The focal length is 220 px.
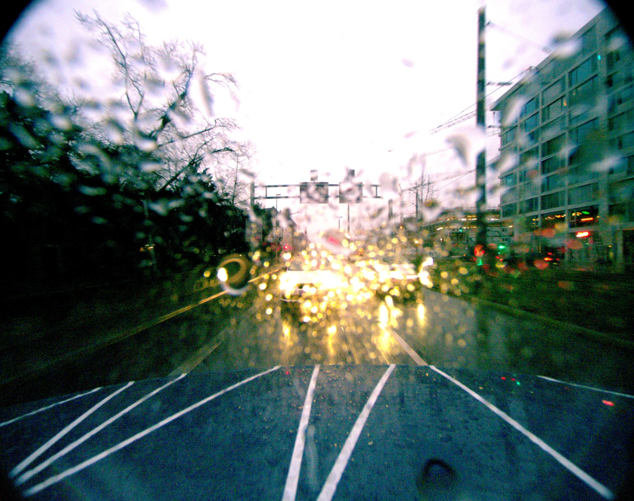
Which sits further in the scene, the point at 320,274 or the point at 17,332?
the point at 320,274

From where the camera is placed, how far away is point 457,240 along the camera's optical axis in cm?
7863

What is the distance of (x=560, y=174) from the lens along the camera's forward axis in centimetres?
3663

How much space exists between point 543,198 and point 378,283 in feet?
164

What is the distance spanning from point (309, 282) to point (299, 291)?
0.43 m

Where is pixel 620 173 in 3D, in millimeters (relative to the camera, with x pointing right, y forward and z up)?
(37720, 27785, 9897)

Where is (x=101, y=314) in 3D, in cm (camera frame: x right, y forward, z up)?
(-462, 475, -132)

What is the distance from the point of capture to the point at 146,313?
19.4 feet

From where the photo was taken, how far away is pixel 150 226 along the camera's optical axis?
737cm

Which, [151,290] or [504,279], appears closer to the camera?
[151,290]

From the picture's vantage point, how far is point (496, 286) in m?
9.33

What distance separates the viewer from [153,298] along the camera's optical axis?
6.26 metres

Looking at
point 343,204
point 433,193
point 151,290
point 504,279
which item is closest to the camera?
point 151,290

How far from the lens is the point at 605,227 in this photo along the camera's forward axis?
95.9ft

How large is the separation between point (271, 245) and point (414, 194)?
22.0 meters

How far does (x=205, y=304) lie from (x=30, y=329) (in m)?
3.75

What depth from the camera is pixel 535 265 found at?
65.7 ft

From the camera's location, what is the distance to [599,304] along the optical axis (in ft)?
19.6

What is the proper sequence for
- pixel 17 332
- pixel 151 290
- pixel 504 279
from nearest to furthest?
pixel 17 332, pixel 151 290, pixel 504 279

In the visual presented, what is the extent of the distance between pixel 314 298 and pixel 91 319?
483cm

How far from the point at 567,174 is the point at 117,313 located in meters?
55.5

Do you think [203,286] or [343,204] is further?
[343,204]

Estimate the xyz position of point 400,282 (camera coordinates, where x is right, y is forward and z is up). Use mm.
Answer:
(3099, 8378, -1108)
